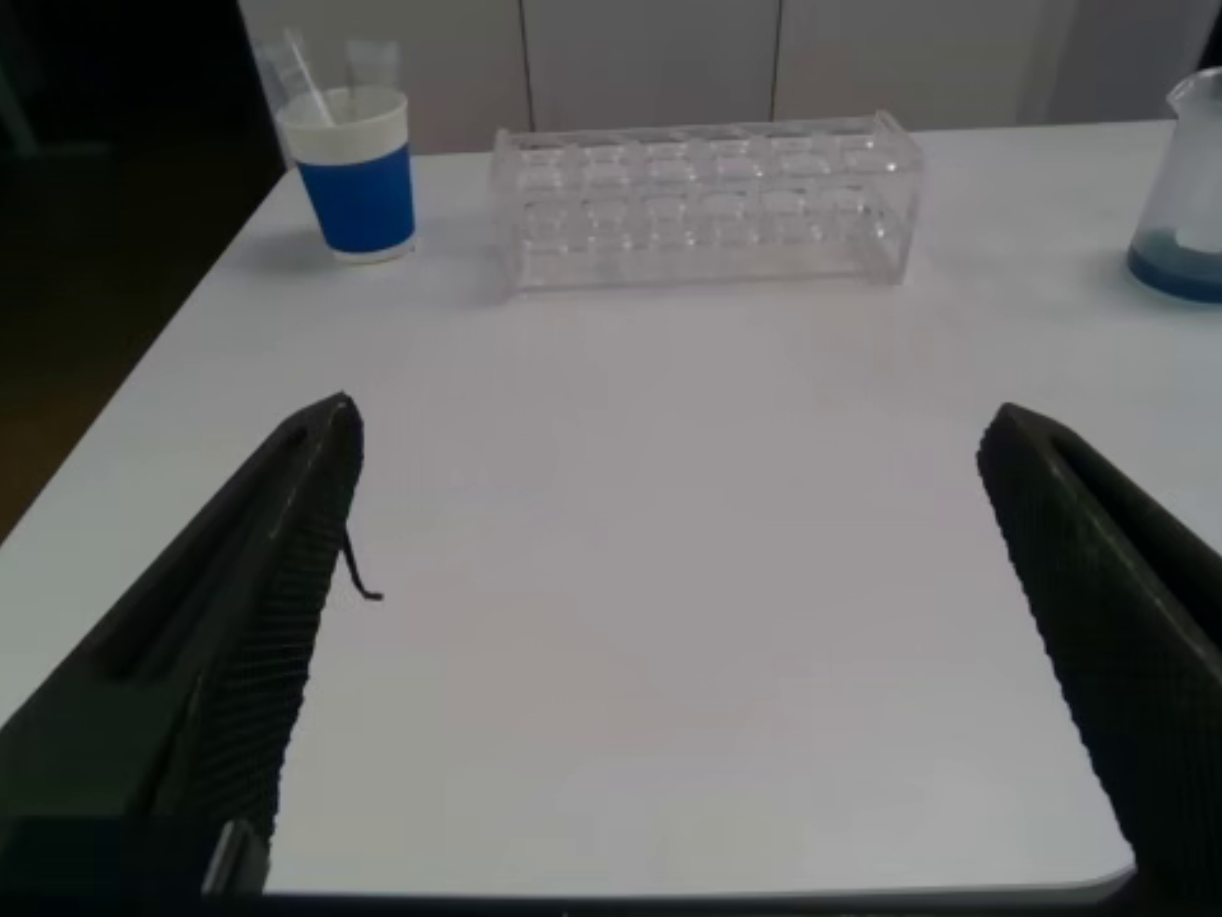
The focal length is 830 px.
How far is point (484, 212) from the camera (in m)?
0.589
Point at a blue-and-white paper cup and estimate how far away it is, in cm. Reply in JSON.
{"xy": [350, 154], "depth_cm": 48.3}
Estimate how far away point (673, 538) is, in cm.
33.9
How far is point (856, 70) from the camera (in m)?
1.222
